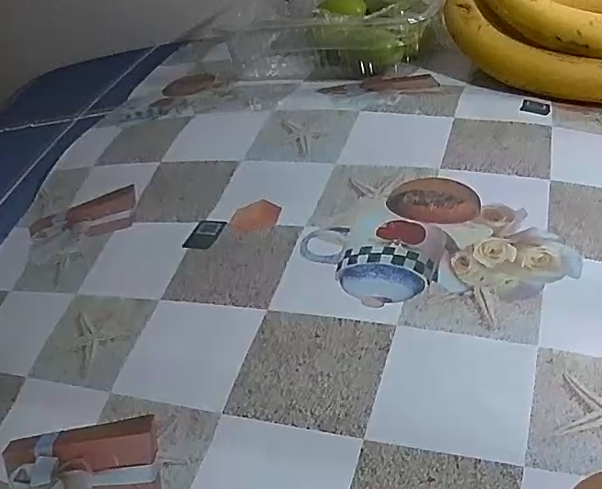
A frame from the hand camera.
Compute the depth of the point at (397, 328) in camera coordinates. 26.1 cm.
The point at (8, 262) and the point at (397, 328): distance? 29.5 cm.
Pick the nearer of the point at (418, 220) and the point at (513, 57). The point at (418, 220).
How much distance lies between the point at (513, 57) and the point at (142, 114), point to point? 30.8 cm.
